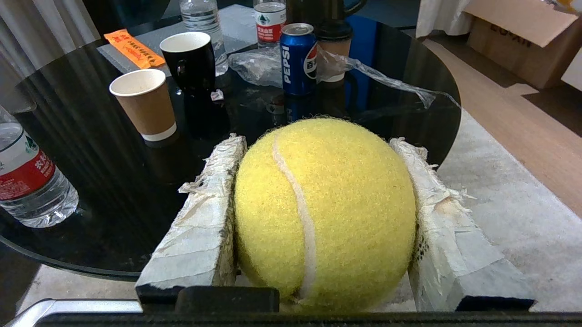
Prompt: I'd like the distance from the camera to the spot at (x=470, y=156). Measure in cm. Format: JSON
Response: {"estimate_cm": 103.0}

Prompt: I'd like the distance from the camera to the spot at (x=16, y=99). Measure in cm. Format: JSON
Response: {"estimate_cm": 60.5}

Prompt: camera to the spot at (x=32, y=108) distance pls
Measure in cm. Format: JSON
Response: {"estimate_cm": 57.8}

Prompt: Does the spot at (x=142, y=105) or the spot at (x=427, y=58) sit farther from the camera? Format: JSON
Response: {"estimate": "spot at (x=427, y=58)"}

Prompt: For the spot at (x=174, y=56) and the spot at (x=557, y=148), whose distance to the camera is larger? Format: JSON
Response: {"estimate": "spot at (x=557, y=148)"}

